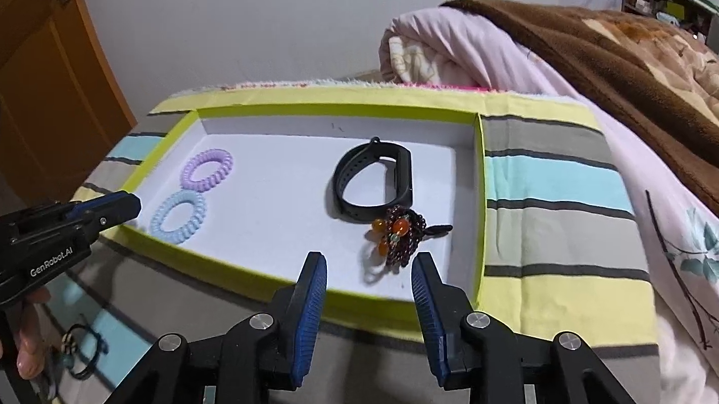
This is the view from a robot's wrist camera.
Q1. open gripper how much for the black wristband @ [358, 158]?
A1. My estimate is 0.053 meters.

